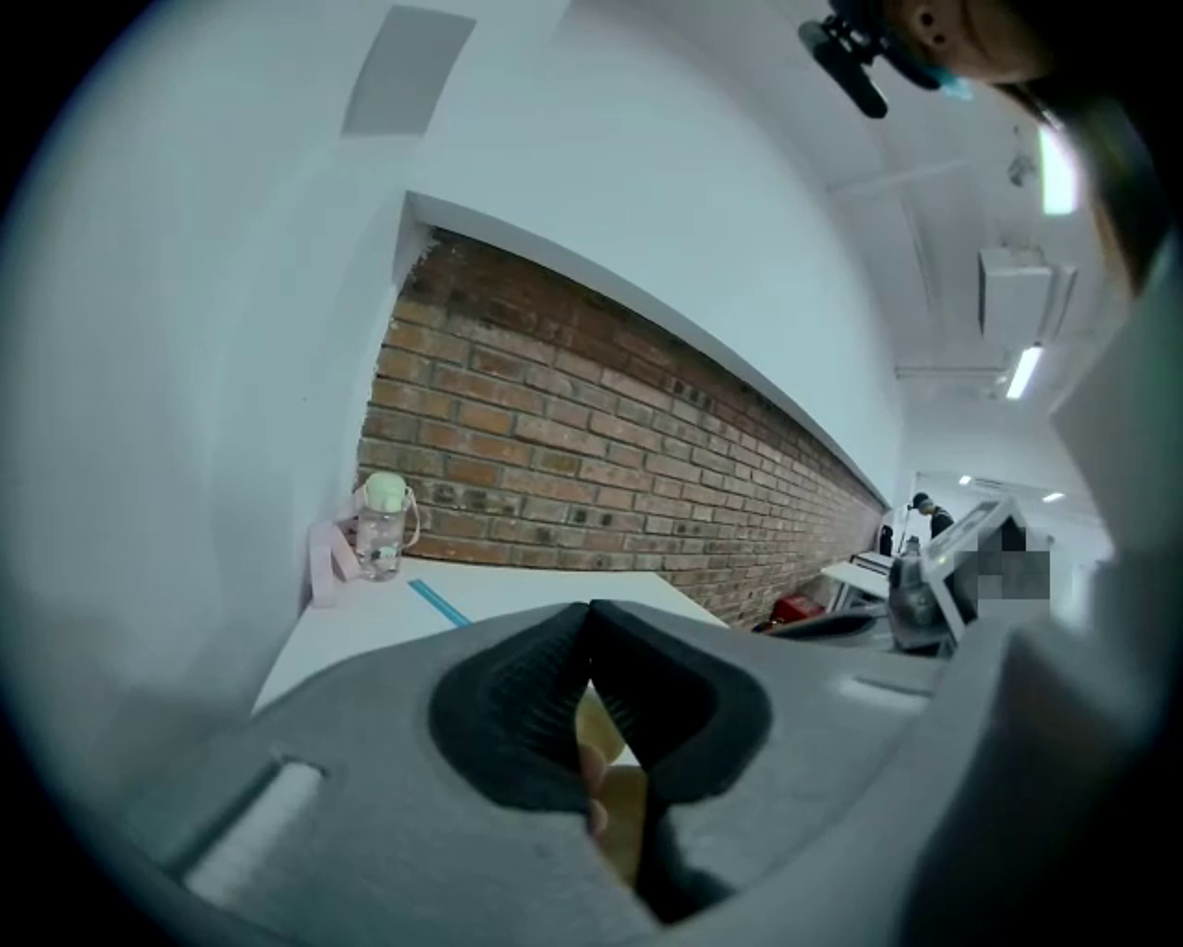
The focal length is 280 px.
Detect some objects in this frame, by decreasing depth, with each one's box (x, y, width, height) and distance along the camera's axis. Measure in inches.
red box: [771, 596, 53, 27], 52.1 in
clear water bottle: [355, 472, 65, 109], 15.7 in

